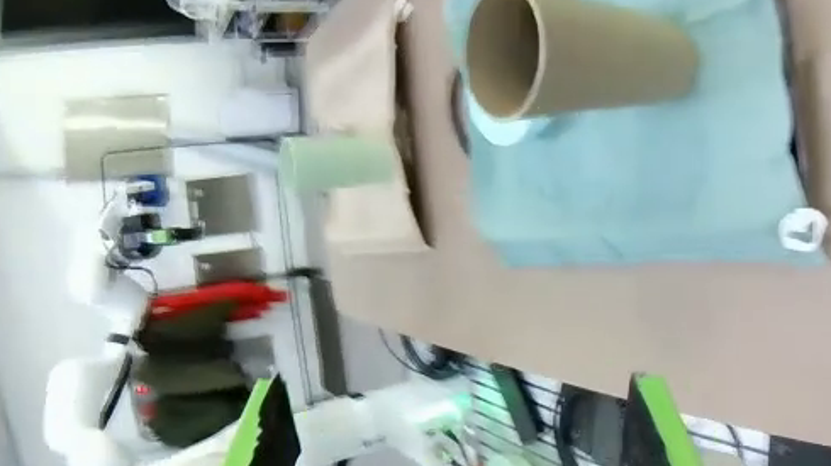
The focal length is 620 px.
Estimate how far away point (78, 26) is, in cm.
362.8
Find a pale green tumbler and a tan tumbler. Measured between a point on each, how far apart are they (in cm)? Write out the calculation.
Pale green tumbler: pixel (328, 160), depth ≈ 86.2 cm
Tan tumbler: pixel (550, 53), depth ≈ 33.4 cm
Difference across the image ≈ 23.1 cm
Depth difference = 86.2 - 33.4 = 52.8 cm
Straight-line distance = √(difference across the image² + depth difference²) = √(23.1² + 52.8²) = 57.6 cm
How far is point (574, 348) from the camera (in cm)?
60.0
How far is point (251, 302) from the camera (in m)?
3.975
